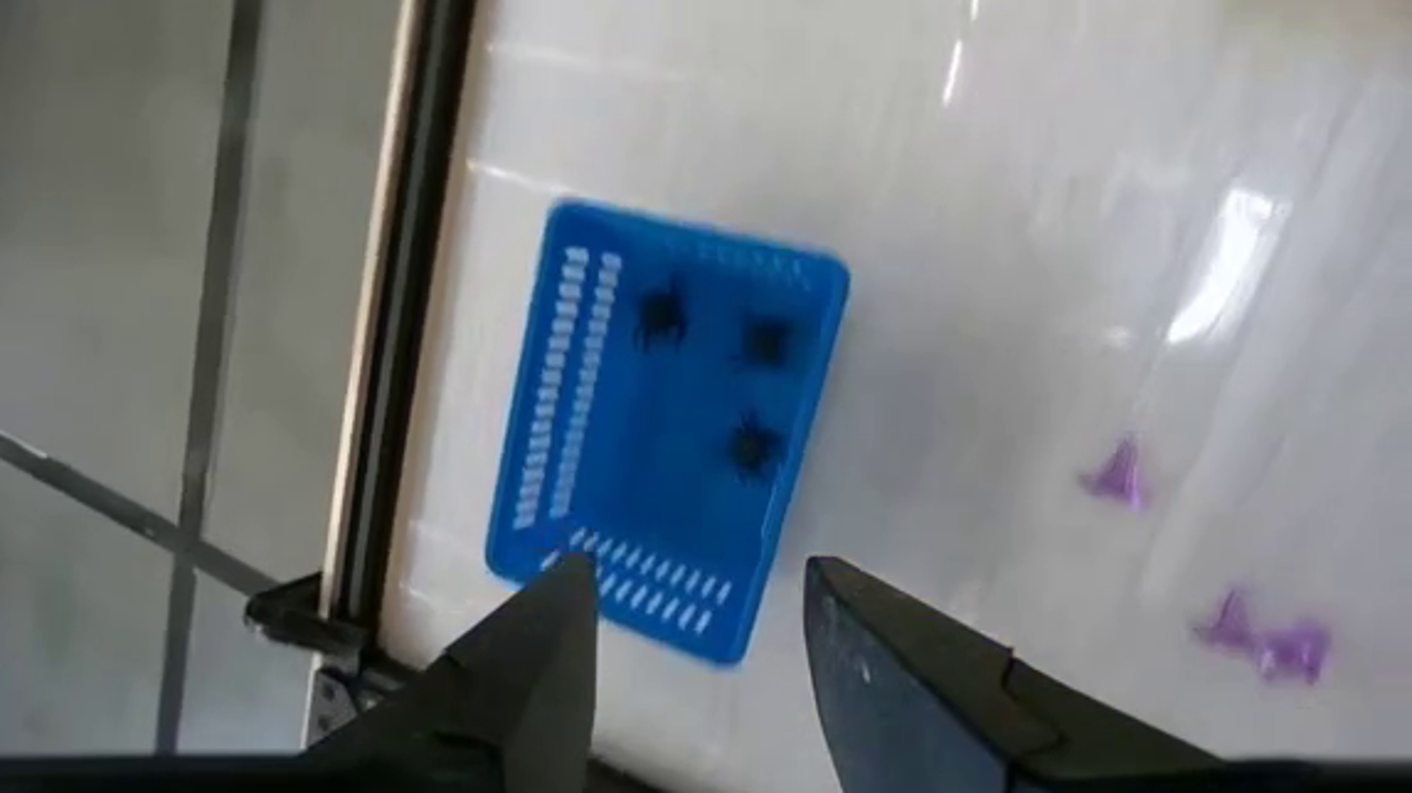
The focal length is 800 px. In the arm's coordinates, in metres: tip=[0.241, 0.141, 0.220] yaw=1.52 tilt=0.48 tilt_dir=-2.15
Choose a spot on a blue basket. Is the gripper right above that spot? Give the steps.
Blue basket: pixel (686, 316)
Where the gripper would land: (895, 441)
Gap right in the picture ≈ -0.085 m
Gap up in the picture ≈ 0.050 m
Picture right, in the arm's axes = (cos(yaw), sin(yaw)) = (cos(1.52), sin(1.52)) = (0.051, 0.999)
Picture up, in the arm's axes = (-sin(yaw), cos(yaw)) = (-0.999, 0.051)
Move = gap right * picture right + gap up * picture up = -0.085 * (0.051, 0.999) + 0.050 * (-0.999, 0.051) = (-0.054, -0.082) m
New position = tip + move = (0.241, 0.141) + (-0.054, -0.082) = (0.187, 0.059) m
Distance to move = sqrt((-0.054)^2 + (-0.082)^2) = 0.098 m
Lined up (within 0.02 m)? 0.098 >= 0.02, so no
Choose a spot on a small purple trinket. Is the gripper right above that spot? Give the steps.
Small purple trinket: pixel (1112, 481)
Where the gripper would land: (895, 441)
Gap right in the picture ≈ 0.076 m
Gap up in the picture ≈ -0.011 m
Picture right, in the arm's axes = (cos(yaw), sin(yaw)) = (cos(1.52), sin(1.52)) = (0.051, 0.999)
Picture up, in the arm's axes = (-sin(yaw), cos(yaw)) = (-0.999, 0.051)
Move = gap right * picture right + gap up * picture up = 0.076 * (0.051, 0.999) + (-0.011) * (-0.999, 0.051) = (0.015, 0.075) m
New position = tip + move = (0.241, 0.141) + (0.015, 0.075) = (0.256, 0.216) m
Distance to move = sqrt(0.015^2 + 0.075^2) = 0.076 m
Lined up (within 0.02 m)? 0.076 >= 0.02, so no
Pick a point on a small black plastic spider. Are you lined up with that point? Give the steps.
Small black plastic spider: pixel (752, 442)
Where the gripper would land: (895, 441)
Gap right in the picture ≈ -0.056 m
Gap up in the picture ≈ -0.002 m
Picture right, in the arm's axes = (cos(yaw), sin(yaw)) = (cos(1.52), sin(1.52)) = (0.051, 0.999)
Picture up, in the arm's axes = (-sin(yaw), cos(yaw)) = (-0.999, 0.051)
Move = gap right * picture right + gap up * picture up = -0.056 * (0.051, 0.999) + (-0.002) * (-0.999, 0.051) = (-0.001, -0.056) m
New position = tip + move = (0.241, 0.141) + (-0.001, -0.056) = (0.240, 0.085) m
Distance to move = sqrt((-0.001)^2 + (-0.056)^2) = 0.056 m
Lined up (within 0.02 m)? 0.056 >= 0.02, so no
